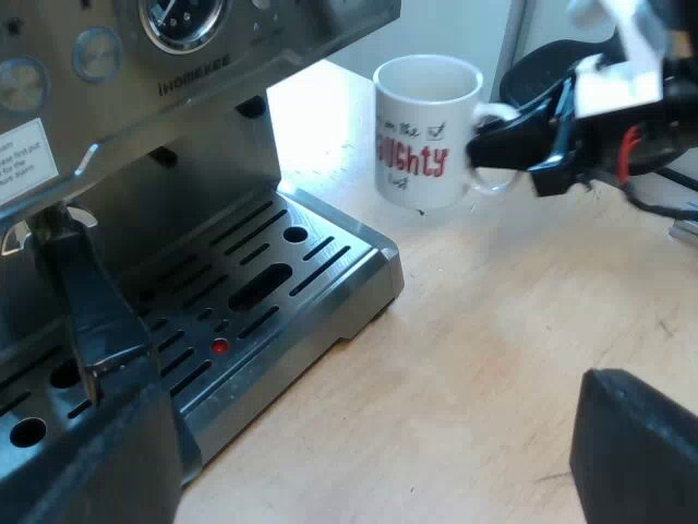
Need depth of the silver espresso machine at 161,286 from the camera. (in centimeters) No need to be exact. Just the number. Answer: 45
